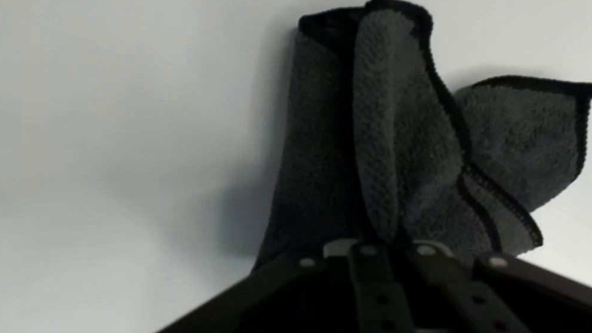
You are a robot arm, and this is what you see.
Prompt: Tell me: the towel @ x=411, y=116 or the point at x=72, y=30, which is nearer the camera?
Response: The towel @ x=411, y=116

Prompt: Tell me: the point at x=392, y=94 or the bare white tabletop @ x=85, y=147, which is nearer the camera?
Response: The point at x=392, y=94

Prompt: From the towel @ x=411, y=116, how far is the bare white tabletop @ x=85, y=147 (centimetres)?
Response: About 15.8 cm

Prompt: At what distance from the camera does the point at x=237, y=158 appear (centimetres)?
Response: About 21.8 cm

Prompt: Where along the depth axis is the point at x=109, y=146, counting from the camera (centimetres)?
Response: About 21.8 cm

